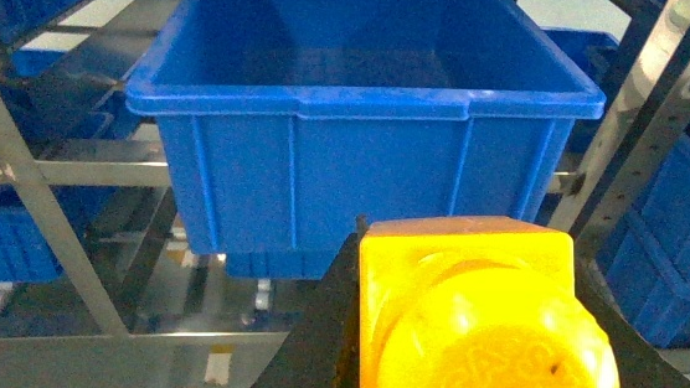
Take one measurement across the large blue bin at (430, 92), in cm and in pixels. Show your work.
Actual span ≈ 34.8 cm
Opposite edges: (128, 98), (596, 89)
Span in pixels = √((596 − 128)² + (98 − 89)²) = 468 px
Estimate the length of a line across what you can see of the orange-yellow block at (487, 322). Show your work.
Actual span ≈ 2.9 cm
Opposite edges: (361, 322), (595, 322)
Span in pixels = 595 − 361 = 234 px
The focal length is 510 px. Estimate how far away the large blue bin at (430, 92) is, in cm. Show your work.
Depth = focal length × actual span ÷ span in pixels = 510 × 34.8 ÷ 468 = 37.9 cm
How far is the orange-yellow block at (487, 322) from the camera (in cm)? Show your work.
Depth = focal length × actual span ÷ span in pixels = 510 × 2.9 ÷ 234 = 6.3 cm
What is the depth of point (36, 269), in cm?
86.0
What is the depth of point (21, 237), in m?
0.819
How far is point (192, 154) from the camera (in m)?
0.375
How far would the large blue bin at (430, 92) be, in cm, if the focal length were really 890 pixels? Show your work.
Depth = focal length × actual span ÷ span in pixels = 890 × 34.8 ÷ 468 = 66.2 cm
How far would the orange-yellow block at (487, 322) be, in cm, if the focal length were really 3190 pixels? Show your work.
Depth = focal length × actual span ÷ span in pixels = 3190 × 2.9 ÷ 234 = 39.5 cm
